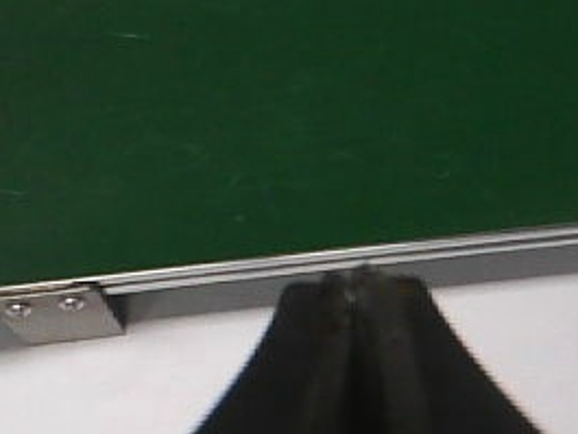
Query: How far apart are the surface at 236,53 and the surface at 544,291 in real space, point to point? No need to be exact. Say it as you would aloud.
Result: fifteen centimetres
Query: How far apart are the surface at 465,304 and the surface at 563,173 in real space, point to point? No need to be exact. Say it as you would aloud.
Result: eight centimetres
Query: How far apart are the surface at 9,395 and the surface at 387,415 in real space, point to point? No need to be exact. Say it as you would aloud.
Result: thirty-two centimetres
Query: Pick the nearer of the surface at 387,415 and the surface at 544,291.
Result: the surface at 387,415
Query: Compute the depth of the surface at 555,264 in camera coordinates. No need to be exact. Say it as you would aloud.
Result: forty centimetres
